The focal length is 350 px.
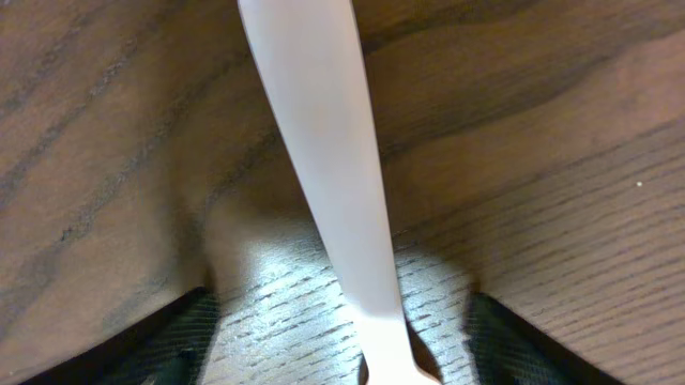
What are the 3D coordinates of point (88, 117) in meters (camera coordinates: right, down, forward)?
(-0.060, -0.018, 0.082)

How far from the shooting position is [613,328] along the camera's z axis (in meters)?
0.097

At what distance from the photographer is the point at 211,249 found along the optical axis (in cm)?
9.2

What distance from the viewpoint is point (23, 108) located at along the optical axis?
82 mm

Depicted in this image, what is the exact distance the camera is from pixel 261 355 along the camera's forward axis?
0.334 feet

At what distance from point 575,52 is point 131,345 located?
0.111 metres

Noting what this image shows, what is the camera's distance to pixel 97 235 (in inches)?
3.60

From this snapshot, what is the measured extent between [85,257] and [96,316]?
1.9cm

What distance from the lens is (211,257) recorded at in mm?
92

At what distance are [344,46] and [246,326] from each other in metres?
0.079

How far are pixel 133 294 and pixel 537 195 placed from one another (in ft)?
0.365

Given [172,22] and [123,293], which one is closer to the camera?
[172,22]

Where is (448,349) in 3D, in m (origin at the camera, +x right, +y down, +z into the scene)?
(0.032, 0.046, 0.100)

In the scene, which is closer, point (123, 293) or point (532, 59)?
point (532, 59)

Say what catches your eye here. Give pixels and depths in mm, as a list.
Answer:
- flat white fork (321, 160): 83 mm
- worktop (557, 127): 80 mm

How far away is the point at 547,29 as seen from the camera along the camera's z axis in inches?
2.92

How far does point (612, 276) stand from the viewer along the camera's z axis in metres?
0.092
